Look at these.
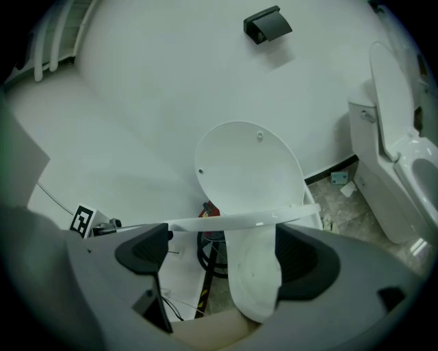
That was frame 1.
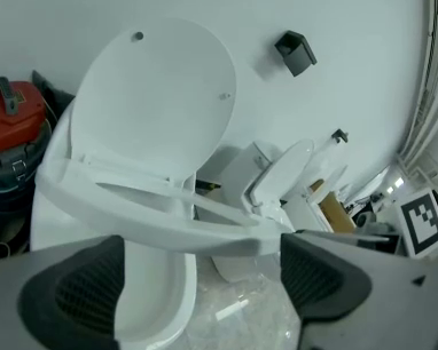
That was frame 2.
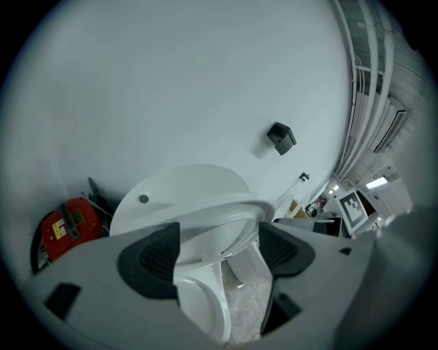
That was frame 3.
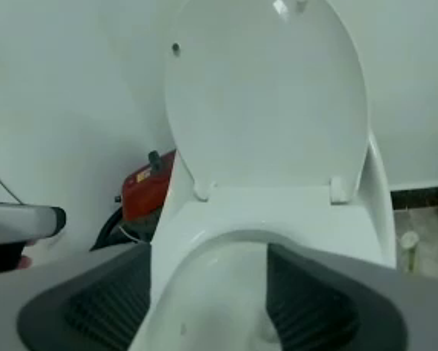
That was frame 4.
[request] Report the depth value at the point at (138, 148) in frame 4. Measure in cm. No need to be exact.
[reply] ~99 cm.
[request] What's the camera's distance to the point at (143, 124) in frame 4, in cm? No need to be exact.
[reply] ~100 cm.
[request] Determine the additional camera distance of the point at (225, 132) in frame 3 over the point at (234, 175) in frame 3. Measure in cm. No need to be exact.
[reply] ~25 cm.
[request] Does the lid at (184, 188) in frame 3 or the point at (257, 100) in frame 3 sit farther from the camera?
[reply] The point at (257, 100) in frame 3.
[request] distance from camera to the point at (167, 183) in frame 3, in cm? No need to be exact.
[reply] ~15 cm.
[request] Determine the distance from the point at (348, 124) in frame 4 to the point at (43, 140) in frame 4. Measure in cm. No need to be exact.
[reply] ~83 cm.
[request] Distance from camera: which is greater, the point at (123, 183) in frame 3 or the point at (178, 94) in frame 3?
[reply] The point at (123, 183) in frame 3.
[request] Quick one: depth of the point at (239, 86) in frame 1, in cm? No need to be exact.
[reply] ~41 cm.
